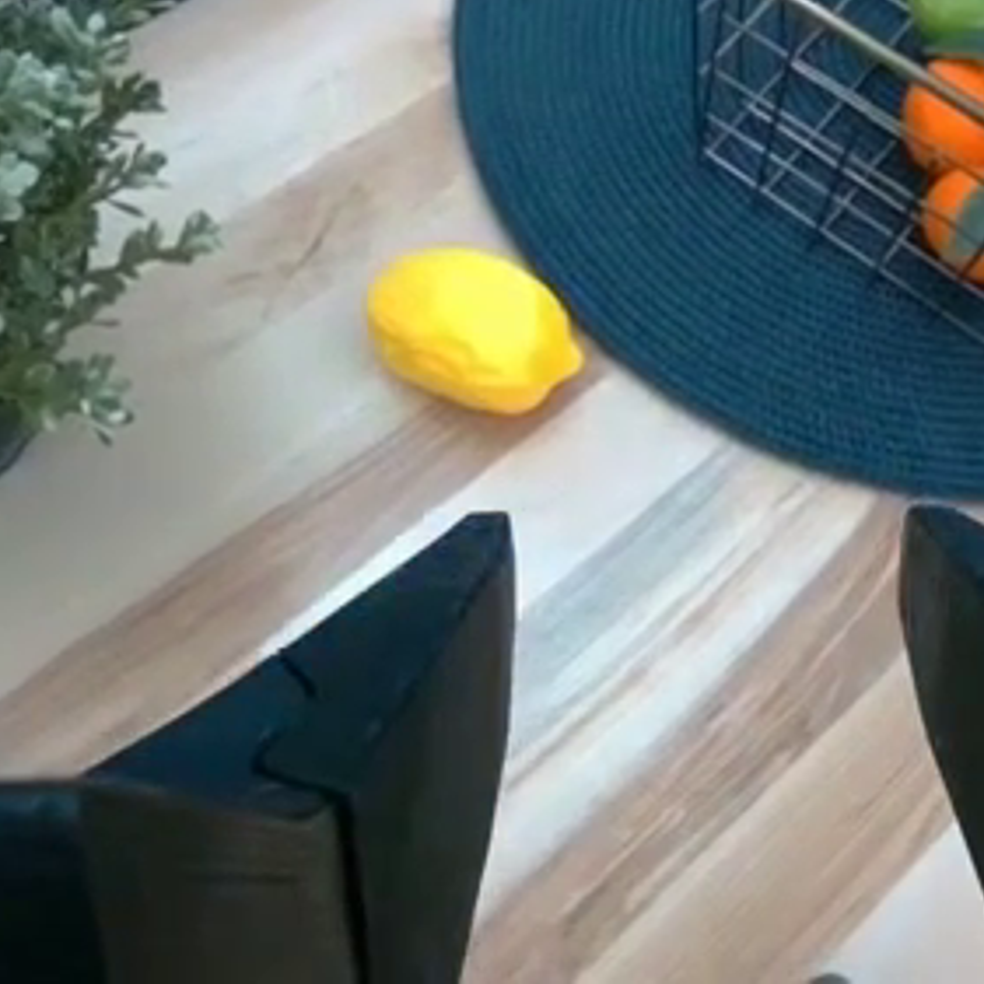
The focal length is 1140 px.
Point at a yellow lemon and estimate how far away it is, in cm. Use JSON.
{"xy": [470, 323], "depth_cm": 34.8}
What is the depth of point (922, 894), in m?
0.328
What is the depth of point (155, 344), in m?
0.382
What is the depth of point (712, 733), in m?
0.342
